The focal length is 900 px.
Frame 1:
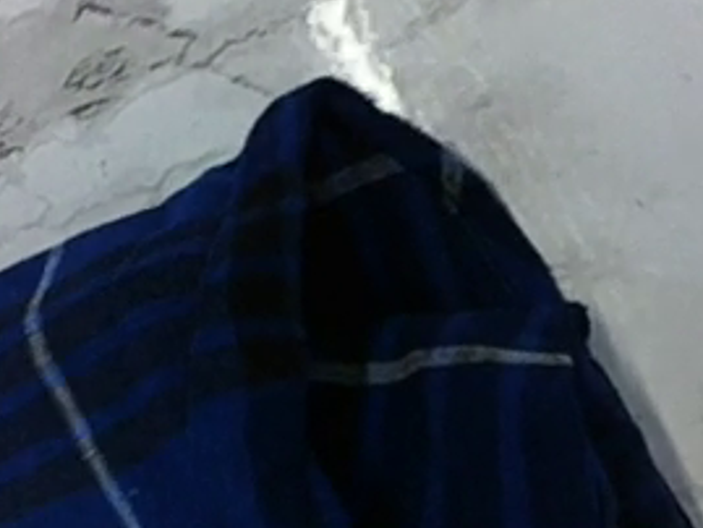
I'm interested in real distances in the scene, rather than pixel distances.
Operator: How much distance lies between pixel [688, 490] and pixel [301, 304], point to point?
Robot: 68mm.
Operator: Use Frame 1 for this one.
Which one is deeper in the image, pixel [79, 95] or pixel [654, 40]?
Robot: Pixel [79, 95].
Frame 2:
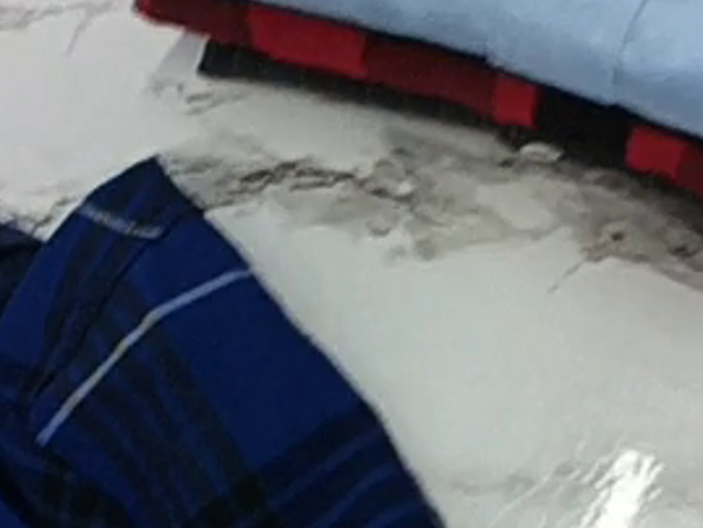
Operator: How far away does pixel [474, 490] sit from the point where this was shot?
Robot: 218mm.
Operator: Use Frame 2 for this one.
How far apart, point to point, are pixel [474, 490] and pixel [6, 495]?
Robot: 122mm.
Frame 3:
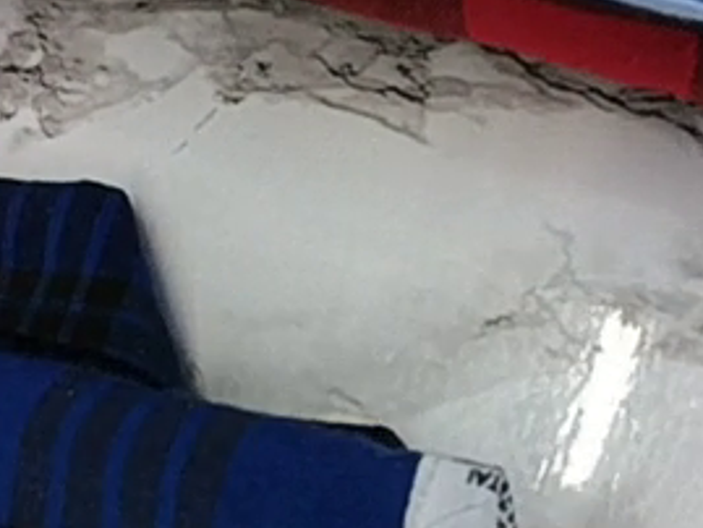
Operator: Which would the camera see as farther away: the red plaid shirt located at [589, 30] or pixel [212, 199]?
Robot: Pixel [212, 199].
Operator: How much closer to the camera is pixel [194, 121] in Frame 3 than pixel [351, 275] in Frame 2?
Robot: 56mm.
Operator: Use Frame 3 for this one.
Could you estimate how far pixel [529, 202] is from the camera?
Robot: 173mm.
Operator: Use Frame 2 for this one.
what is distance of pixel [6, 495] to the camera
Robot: 219mm.
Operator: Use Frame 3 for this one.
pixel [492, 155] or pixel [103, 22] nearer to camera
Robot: Pixel [492, 155].
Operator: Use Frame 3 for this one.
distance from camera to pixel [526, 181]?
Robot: 174mm.
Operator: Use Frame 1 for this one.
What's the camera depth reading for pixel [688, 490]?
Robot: 133mm.
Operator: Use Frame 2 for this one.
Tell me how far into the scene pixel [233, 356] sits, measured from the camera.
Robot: 213mm.
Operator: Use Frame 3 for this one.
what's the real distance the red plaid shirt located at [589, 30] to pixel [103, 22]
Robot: 125mm.
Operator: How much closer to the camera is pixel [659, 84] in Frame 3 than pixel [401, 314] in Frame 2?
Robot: 103mm.
